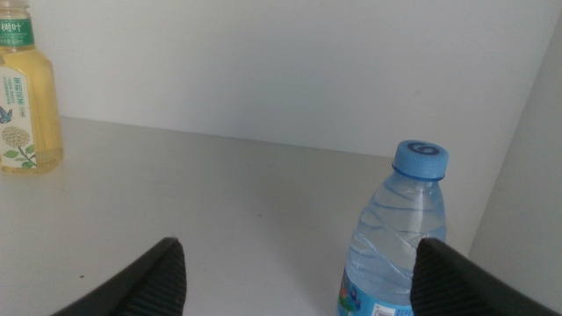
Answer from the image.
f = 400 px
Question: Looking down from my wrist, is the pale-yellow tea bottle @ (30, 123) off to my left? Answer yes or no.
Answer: yes

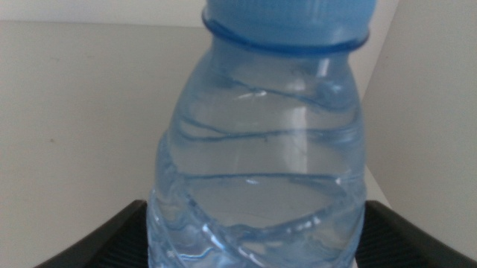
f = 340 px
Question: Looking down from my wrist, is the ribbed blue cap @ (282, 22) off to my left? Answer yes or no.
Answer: no

